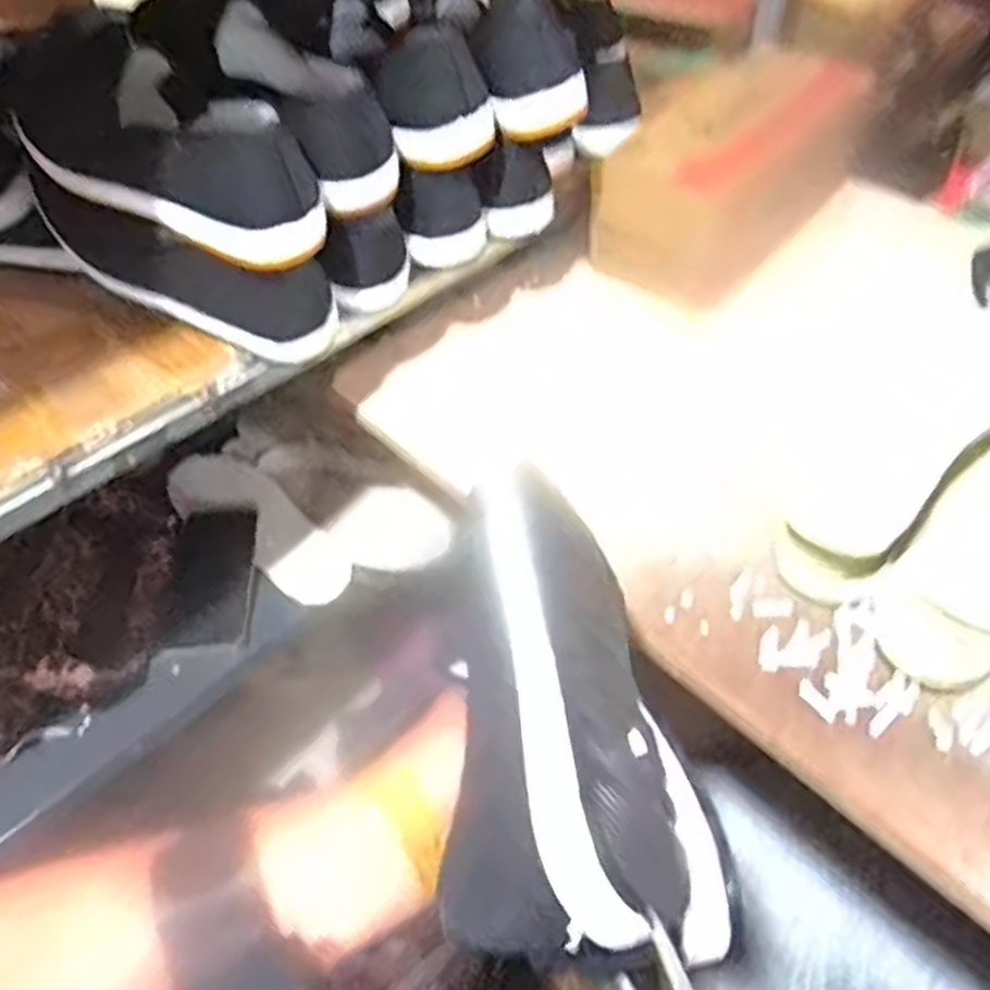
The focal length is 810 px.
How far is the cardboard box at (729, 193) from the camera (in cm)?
78.3
